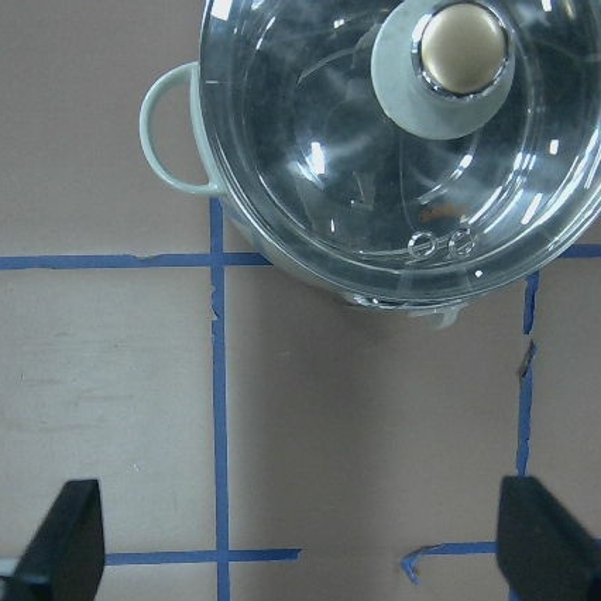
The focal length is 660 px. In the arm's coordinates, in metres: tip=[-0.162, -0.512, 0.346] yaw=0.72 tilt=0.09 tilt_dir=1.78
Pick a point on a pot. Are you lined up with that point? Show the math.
Pot: pixel (411, 154)
Spot straight below the gripper: (257, 333)
Offset right in the picture ~ 0.098 m
Offset up in the picture ~ 0.120 m
Picture right, in the arm's axes = (cos(yaw), sin(yaw)) = (cos(0.72), sin(0.72)) = (0.752, 0.659)
Picture up, in the arm's axes = (-sin(yaw), cos(yaw)) = (-0.659, 0.752)
Move = offset right * picture right + offset up * picture up = 0.098 * (0.752, 0.659) + 0.120 * (-0.659, 0.752) = (-0.005, 0.155) m
Target = tip + move = (-0.162, -0.512) + (-0.005, 0.155) = (-0.167, -0.357) m
Distance to move = sqrt((-0.005)**2 + 0.155**2) = 0.155 m
Lined up (within 0.02 m)? 0.155 >= 0.02, so no
